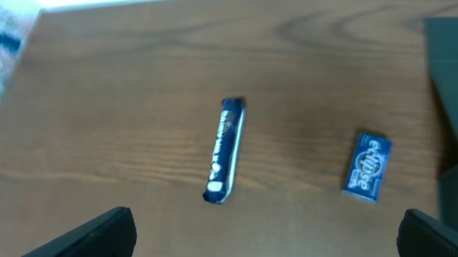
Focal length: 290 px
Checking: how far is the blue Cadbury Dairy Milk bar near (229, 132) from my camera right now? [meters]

Approximately 0.39 meters

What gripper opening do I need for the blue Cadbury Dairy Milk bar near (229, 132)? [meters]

Approximately 0.03 meters

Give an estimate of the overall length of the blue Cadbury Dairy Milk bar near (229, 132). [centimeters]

Approximately 15 centimeters

